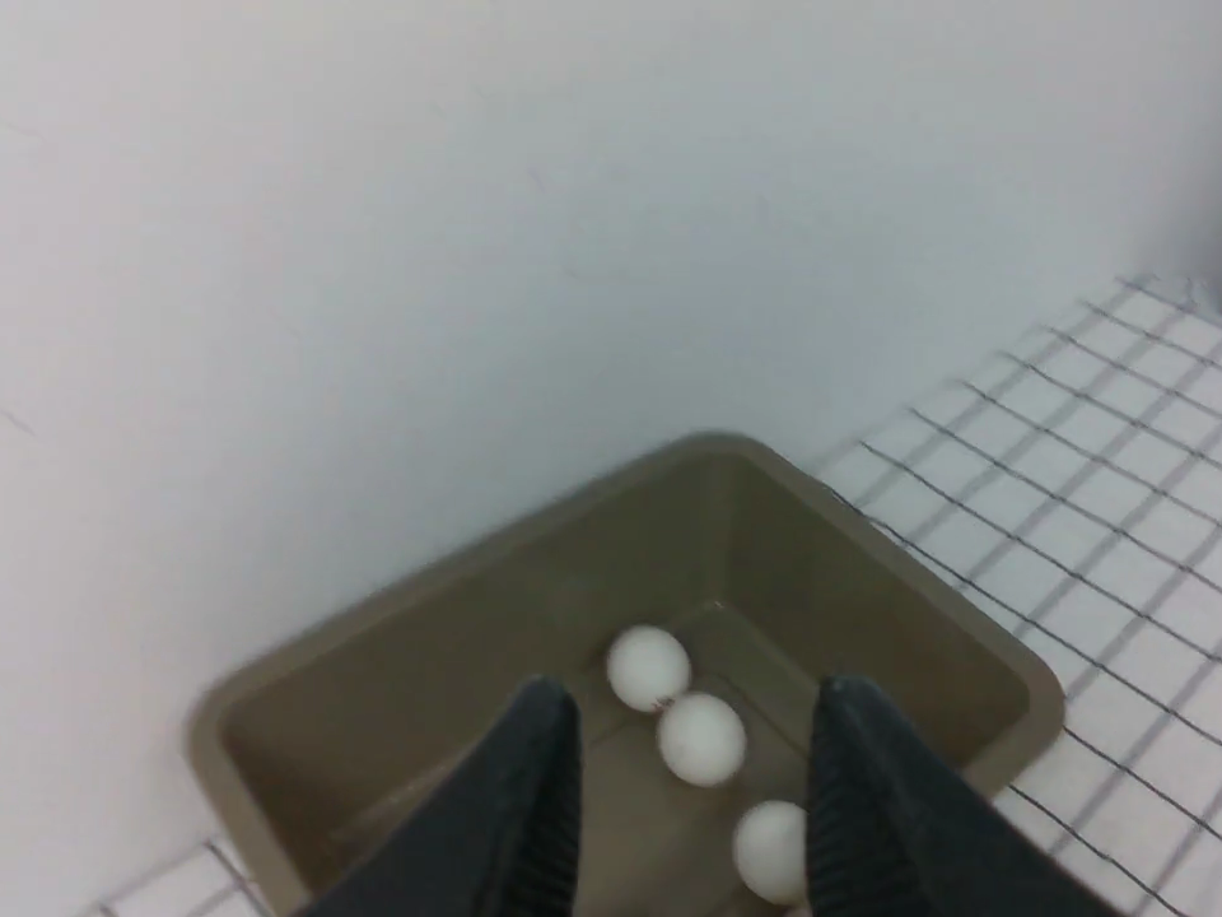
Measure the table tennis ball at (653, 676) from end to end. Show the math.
Real size ≈ 3.9 cm
Edge pixels: (621, 635), (672, 699)
Size in pixels = √((672 - 621)² + (699 - 635)²) = 82 px
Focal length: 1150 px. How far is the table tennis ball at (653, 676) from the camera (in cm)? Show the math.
Distance = focal length × real size / size in pixels = 1150 × 3.9 / 82 = 54.7 cm
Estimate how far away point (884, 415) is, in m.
0.74
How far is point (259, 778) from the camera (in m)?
0.47
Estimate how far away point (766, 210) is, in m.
0.55
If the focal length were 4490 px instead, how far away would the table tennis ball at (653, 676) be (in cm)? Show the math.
Distance = focal length × real size / size in pixels = 4490 × 3.9 / 82 = 213.5 cm
